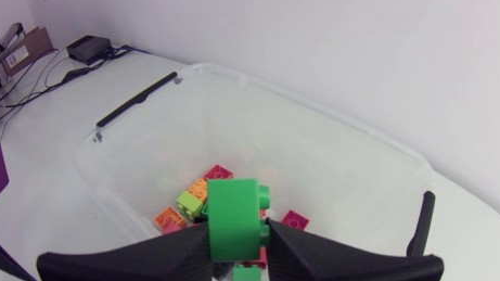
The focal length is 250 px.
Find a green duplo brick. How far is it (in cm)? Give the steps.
Pixel: (233, 219)
Edge pixels: (235, 178), (235, 262)
Size in pixels = 262 - 178 = 84 px
Real size: about 3.3 cm
Depth = focal length * real size / size in pixels = 250 * 3.3 / 84 = 9.8 cm
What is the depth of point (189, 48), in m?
0.606
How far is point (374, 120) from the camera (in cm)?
43.2
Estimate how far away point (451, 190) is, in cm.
35.1
